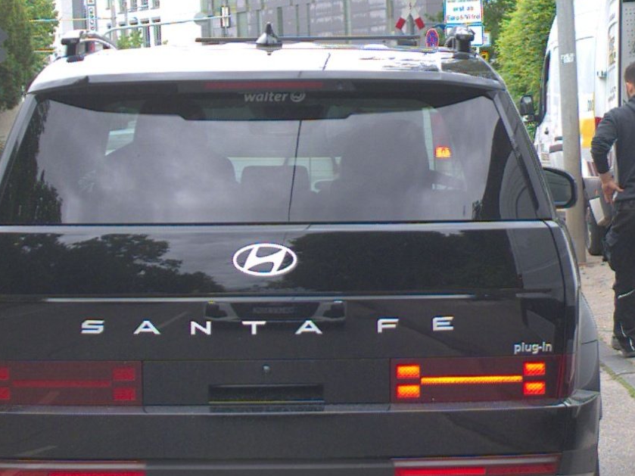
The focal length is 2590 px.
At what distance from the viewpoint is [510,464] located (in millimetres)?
6717

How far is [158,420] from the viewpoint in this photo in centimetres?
677

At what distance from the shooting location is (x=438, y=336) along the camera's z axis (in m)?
6.67

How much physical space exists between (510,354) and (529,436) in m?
0.22

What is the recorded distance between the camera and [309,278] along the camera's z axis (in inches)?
257

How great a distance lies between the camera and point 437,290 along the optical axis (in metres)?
6.73

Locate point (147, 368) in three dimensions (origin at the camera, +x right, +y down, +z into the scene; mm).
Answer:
(-442, 336, 6774)

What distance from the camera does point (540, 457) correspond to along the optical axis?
22.6 ft

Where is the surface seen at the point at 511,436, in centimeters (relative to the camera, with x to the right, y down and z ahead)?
(50, 51, 674)

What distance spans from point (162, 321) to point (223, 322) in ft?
0.81

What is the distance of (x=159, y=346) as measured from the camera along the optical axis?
22.0 ft

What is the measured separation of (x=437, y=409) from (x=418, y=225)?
0.49 meters

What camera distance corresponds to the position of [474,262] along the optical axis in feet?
21.9

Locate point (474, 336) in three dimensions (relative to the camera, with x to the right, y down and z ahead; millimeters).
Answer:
(407, 253, 6735)

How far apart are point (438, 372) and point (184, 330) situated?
2.19 feet

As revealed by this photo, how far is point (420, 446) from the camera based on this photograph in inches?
264

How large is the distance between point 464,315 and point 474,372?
148 millimetres

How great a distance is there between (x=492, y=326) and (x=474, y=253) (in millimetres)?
219
